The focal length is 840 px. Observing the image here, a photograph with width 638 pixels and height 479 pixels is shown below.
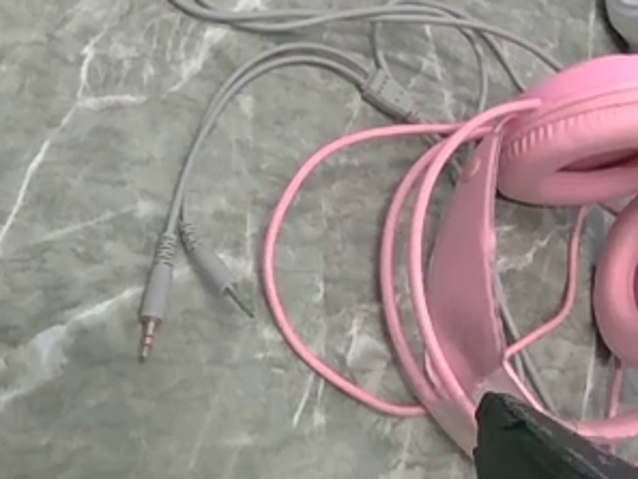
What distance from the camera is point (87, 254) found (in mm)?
289

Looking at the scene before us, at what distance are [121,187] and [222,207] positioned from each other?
0.142 feet

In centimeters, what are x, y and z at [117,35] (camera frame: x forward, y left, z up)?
(33.0, 7.9, 7.9)

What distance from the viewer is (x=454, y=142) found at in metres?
0.37

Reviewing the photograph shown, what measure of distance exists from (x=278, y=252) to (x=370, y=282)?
0.162 feet

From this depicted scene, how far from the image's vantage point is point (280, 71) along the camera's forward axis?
38.0cm

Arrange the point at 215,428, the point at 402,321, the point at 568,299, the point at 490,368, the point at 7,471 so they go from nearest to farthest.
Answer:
the point at 7,471, the point at 215,428, the point at 490,368, the point at 402,321, the point at 568,299

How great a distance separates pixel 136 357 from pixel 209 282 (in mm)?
44

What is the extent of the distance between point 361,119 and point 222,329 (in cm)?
13.9

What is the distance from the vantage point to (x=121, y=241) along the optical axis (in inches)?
11.80

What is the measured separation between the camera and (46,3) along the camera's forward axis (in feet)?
1.03

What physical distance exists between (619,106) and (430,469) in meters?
0.18

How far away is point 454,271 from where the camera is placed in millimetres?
365

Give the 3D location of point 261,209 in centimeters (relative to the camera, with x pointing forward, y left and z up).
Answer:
(34.6, 2.4, 1.2)

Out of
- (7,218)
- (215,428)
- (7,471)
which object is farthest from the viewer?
(215,428)

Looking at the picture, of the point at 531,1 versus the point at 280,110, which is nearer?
the point at 280,110

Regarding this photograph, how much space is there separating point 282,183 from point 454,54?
0.16 m

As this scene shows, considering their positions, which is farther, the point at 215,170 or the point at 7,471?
the point at 215,170

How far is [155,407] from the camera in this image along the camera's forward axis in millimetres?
285

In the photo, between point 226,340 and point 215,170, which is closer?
point 226,340

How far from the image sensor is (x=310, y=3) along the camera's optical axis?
0.41 metres

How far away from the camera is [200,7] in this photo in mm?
361

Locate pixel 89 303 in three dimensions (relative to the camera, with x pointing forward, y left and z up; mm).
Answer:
(283, 79, -22)
